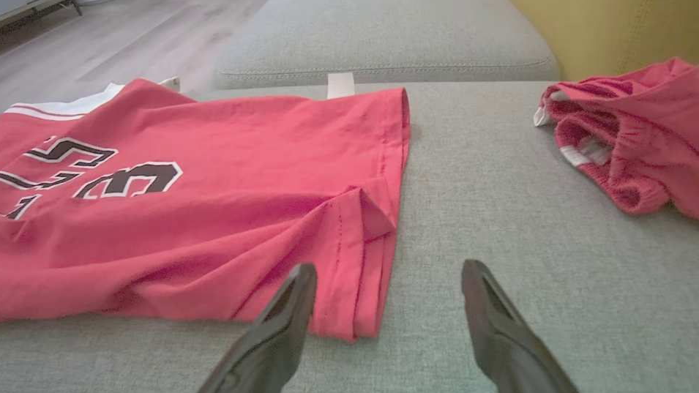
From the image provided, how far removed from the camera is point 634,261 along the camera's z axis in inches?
6.96

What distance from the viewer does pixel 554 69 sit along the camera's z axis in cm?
53.8

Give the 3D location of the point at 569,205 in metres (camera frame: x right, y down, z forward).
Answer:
(0.136, 0.005, 0.212)

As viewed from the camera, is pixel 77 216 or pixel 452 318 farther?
pixel 77 216

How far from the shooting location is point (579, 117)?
0.231 metres

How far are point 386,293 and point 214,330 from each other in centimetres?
8.3

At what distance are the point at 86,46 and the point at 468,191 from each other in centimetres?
242.4

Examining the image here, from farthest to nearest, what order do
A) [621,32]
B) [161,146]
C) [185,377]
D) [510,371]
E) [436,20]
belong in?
[436,20] → [621,32] → [161,146] → [185,377] → [510,371]

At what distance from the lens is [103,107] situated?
297 millimetres

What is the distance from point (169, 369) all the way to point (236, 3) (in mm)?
2728

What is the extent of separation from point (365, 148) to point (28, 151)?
24.3 cm

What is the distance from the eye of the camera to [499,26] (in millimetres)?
585

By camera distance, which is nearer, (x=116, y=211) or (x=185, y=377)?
(x=185, y=377)

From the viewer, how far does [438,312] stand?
165mm

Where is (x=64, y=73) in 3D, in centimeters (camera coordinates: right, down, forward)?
(-125.0, -53.5, 173.9)

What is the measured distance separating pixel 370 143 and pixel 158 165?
0.465 ft

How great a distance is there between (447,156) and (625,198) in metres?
0.115

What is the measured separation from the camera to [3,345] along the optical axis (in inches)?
6.92

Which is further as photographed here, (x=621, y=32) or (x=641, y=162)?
(x=621, y=32)

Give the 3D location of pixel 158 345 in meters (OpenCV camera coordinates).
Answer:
(-0.088, 0.069, 0.167)

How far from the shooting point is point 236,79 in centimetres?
56.9

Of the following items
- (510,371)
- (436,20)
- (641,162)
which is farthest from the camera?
(436,20)

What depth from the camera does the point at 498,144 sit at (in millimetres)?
268
